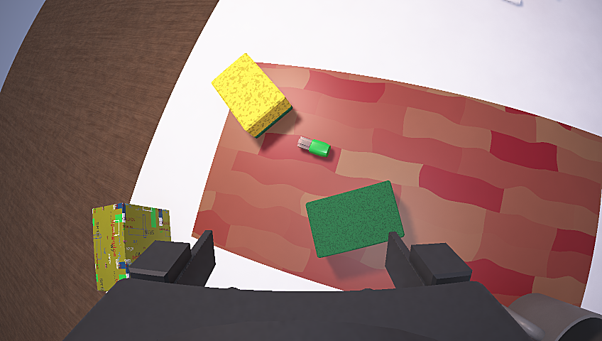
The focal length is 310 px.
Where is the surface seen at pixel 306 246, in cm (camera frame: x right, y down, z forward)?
(0.6, 8.2, 32.9)

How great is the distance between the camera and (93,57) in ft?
6.246

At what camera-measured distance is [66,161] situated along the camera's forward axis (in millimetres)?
1751

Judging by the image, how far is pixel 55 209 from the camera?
5.586 ft

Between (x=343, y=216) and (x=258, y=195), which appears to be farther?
(x=258, y=195)

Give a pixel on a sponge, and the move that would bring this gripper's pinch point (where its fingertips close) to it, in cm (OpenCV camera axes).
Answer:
(354, 219), offset (5.1, 1.3, 16.1)

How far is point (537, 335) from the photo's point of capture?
0.167 m

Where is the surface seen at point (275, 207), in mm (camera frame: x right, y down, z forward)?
(-29, 42, 347)

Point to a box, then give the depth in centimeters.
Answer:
(124, 238), 29.5 centimeters

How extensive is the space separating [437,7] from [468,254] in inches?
12.09

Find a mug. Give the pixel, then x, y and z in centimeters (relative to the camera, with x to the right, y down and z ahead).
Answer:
[555,319], at (20.5, 12.0, 17.1)

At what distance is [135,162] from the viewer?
1.544 metres

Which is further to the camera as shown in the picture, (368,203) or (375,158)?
(375,158)

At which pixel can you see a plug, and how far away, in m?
(314, 146), 0.336 m

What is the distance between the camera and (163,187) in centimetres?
39.5

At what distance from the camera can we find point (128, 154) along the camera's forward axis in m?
1.571

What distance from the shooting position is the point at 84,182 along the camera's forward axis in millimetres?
1649

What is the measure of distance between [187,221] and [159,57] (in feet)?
5.422

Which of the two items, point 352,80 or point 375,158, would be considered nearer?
point 375,158

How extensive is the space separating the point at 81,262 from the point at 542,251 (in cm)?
211.8

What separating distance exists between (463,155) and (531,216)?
10.3cm
